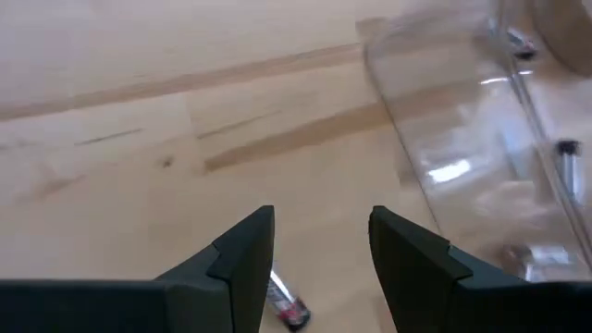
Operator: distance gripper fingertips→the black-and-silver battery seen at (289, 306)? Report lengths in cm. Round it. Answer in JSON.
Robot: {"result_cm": 7}
